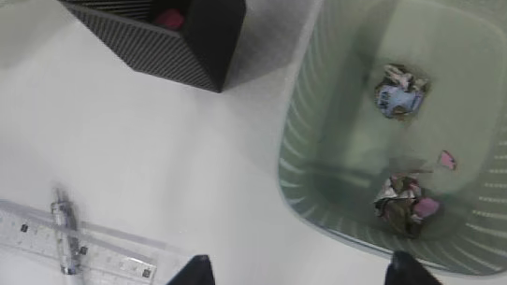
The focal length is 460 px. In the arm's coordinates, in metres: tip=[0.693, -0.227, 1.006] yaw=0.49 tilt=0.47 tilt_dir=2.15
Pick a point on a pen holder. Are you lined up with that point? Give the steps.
Pen holder: at (122, 3)
Going straight down, the gripper lands at: (303, 227)
Error right in the image ≈ -0.118 m
Error up in the image ≈ 0.144 m
Image right, in the arm's axes = (cos(yaw), sin(yaw)) = (cos(0.49), sin(0.49)) = (0.882, 0.471)
Image up, in the arm's axes = (-sin(yaw), cos(yaw)) = (-0.471, 0.882)
Move = error right × image right + error up × image up = -0.118 × (0.882, 0.471) + 0.144 × (-0.471, 0.882) = (-0.172, 0.071) m
Target = tip + move = (0.693, -0.227) + (-0.172, 0.071) = (0.521, -0.156) m
Distance to move = √((-0.172)² + 0.071²) = 0.186 m
Lined up (within 0.02 m)? 0.186 ≥ 0.02, so no
